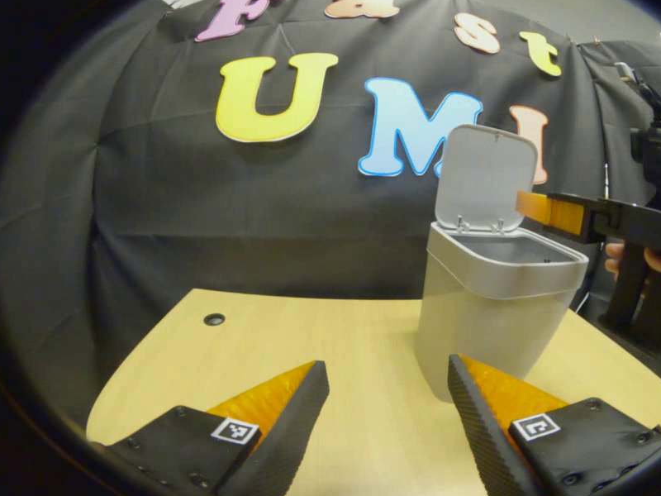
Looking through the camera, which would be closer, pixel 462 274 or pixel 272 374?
pixel 462 274

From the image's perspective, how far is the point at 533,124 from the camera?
567 millimetres

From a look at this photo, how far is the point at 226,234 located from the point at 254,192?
6.22 inches

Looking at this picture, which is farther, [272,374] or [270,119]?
[270,119]

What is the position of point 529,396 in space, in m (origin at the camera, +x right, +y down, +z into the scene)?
(0.081, 0.074, 0.072)

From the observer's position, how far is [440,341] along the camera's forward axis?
0.364m

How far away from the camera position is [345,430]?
308mm

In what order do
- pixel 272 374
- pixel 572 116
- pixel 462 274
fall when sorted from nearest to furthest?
pixel 462 274, pixel 272 374, pixel 572 116

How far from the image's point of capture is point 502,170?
38.4 cm

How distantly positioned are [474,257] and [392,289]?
0.504 metres

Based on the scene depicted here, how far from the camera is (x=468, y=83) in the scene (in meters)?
0.552

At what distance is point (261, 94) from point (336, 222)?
46.3cm

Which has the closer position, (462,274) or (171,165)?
(462,274)

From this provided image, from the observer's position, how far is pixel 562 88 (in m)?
0.510

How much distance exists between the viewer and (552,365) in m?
0.369

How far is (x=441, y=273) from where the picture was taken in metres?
0.384

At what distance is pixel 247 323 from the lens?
0.603m

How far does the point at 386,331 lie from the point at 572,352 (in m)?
0.483

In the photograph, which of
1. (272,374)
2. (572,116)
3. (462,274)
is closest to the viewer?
(462,274)

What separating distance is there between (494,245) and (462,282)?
0.593ft

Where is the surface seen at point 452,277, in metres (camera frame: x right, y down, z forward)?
(0.172, 0.048, 0.346)

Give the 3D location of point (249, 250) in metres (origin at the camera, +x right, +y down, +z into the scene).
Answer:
(-0.231, 0.009, 0.730)

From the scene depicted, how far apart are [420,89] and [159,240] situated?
0.922 m
